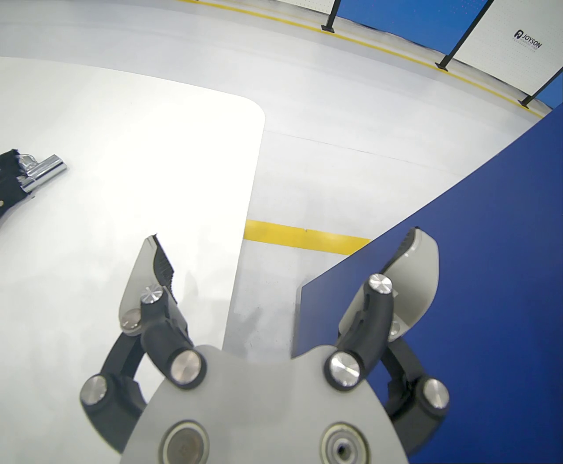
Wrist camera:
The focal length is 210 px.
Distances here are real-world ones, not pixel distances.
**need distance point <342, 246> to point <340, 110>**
104.8 cm.

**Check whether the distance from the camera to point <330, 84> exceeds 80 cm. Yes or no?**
Yes.

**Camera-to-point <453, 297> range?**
19.1 cm.

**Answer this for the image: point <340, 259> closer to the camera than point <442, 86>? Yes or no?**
Yes.

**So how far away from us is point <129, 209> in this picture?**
22.9 cm.

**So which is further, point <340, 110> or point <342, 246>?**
Point <340, 110>.

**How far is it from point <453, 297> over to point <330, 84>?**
186.3 cm.

